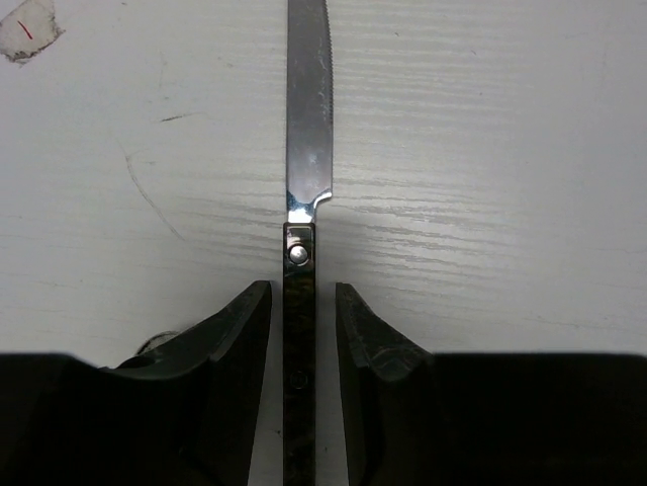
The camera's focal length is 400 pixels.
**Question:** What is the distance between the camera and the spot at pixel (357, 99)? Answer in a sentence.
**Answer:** From where the picture was taken, the spot at pixel (357, 99) is about 15.2 cm away.

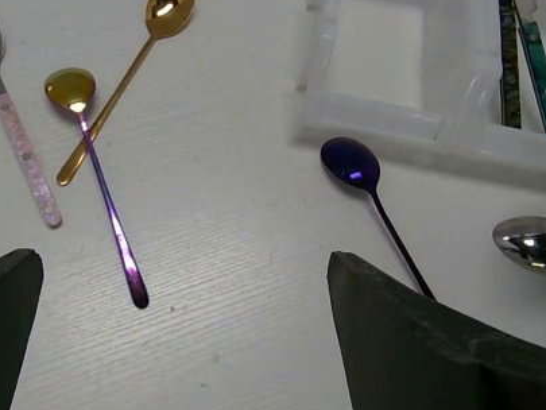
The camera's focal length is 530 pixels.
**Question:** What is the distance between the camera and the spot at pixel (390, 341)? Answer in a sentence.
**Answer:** From where the picture was taken, the spot at pixel (390, 341) is about 10.6 cm away.

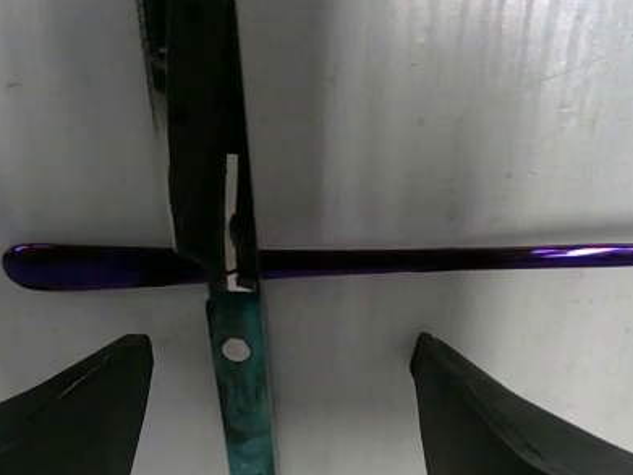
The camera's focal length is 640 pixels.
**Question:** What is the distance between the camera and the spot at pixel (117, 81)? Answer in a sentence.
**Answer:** From where the picture was taken, the spot at pixel (117, 81) is about 12.3 cm away.

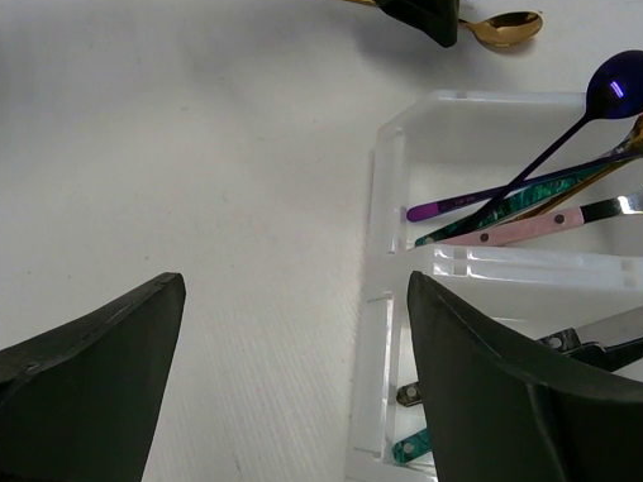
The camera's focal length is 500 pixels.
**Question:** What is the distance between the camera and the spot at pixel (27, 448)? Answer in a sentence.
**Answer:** From where the picture was taken, the spot at pixel (27, 448) is about 7.0 cm away.

